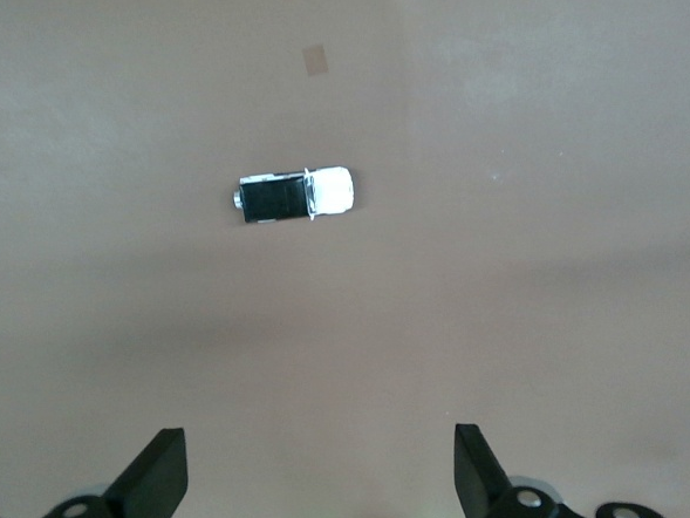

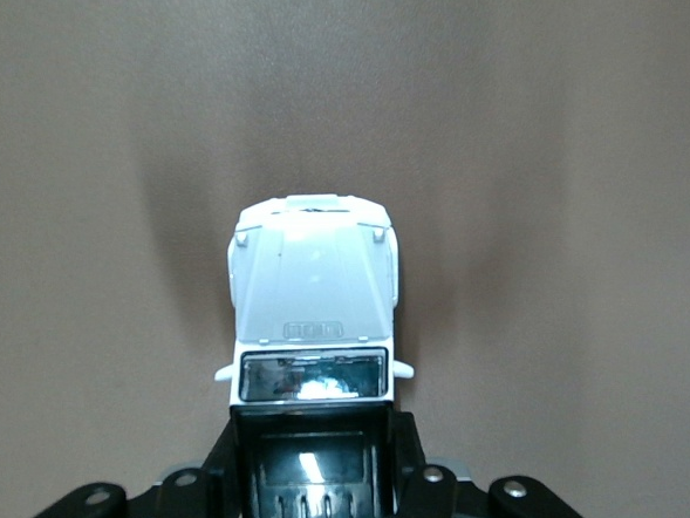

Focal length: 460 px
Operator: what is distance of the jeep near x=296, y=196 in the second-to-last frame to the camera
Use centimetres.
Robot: 51.0
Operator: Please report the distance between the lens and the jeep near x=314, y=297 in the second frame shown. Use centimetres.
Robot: 12.5
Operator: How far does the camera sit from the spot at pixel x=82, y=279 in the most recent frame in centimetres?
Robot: 15.9
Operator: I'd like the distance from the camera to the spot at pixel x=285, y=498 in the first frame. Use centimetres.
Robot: 63.7
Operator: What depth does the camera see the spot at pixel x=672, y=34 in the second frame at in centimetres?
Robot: 14.4
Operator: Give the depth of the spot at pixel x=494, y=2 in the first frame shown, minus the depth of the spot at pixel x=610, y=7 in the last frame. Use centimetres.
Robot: 35.1
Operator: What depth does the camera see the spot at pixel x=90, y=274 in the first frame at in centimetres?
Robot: 55.7
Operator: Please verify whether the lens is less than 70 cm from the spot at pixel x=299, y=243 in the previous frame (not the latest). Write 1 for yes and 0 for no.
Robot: 1
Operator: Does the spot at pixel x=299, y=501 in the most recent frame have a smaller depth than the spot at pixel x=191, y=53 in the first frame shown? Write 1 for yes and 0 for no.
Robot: 1
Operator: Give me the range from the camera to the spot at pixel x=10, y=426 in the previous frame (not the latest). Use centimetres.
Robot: 60.1
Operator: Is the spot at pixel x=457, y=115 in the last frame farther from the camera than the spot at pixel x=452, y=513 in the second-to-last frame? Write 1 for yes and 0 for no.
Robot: 0
